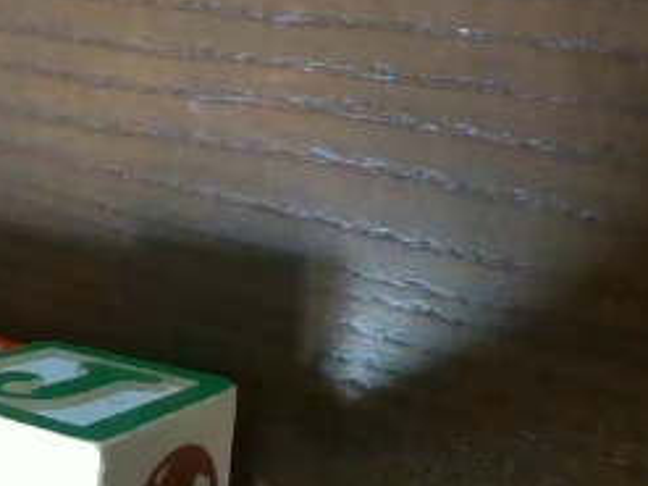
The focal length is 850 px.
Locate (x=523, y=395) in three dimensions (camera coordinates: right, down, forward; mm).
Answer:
(21, 17, 95)

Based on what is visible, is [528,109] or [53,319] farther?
[53,319]

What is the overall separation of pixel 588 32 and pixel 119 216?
60 millimetres

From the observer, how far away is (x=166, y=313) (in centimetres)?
11.0

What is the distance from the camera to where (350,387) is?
0.335 ft

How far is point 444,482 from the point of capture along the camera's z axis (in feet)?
0.324

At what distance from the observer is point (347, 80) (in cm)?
10.0

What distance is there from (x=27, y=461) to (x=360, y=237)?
0.045 m

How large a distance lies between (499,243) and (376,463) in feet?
0.097

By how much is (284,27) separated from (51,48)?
3.4 cm

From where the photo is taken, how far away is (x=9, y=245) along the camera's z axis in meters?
0.118

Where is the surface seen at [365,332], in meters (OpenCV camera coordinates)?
(0.005, 0.011, 0.101)

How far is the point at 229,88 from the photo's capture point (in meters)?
0.105

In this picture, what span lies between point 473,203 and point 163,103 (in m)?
0.041

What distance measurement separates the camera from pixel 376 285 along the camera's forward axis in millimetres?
100

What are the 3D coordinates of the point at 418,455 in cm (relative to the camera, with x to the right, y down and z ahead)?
(1.1, 2.5, 10.0)

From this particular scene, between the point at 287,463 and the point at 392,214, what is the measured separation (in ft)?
0.110

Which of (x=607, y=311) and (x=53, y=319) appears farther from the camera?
(x=53, y=319)

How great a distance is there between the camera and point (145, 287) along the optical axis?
11.1cm

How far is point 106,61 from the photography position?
0.363 feet
